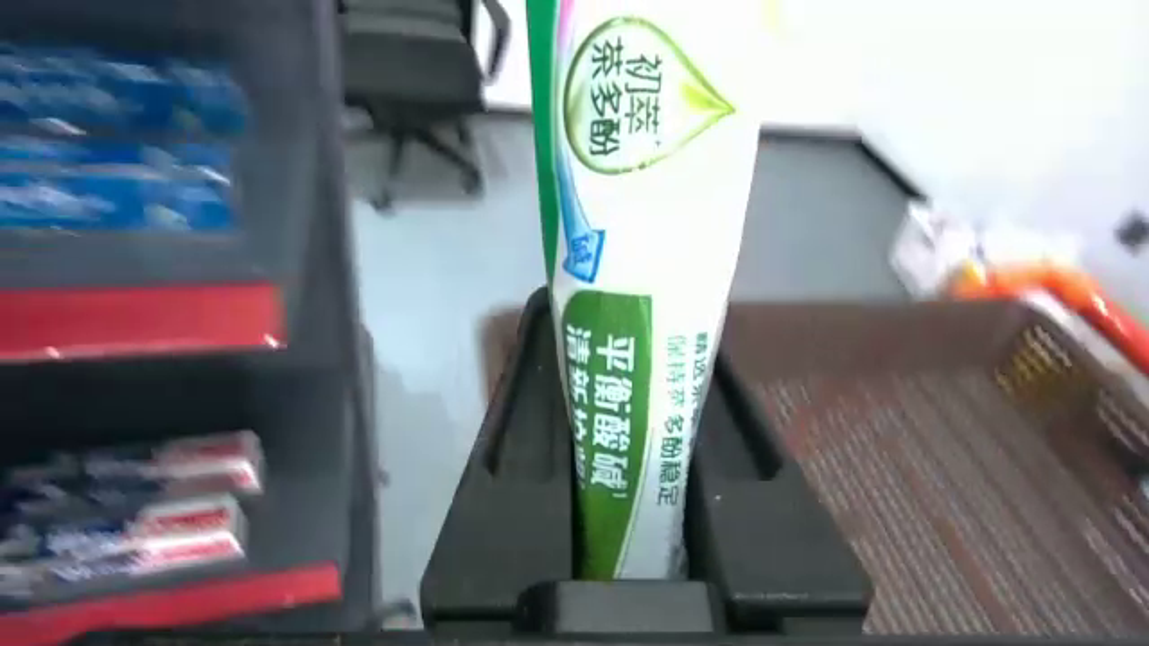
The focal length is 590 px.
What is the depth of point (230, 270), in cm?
37.7
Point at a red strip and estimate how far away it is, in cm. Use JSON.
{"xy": [61, 323], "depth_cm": 35.5}
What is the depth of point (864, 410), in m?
0.538
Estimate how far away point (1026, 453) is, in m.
0.531
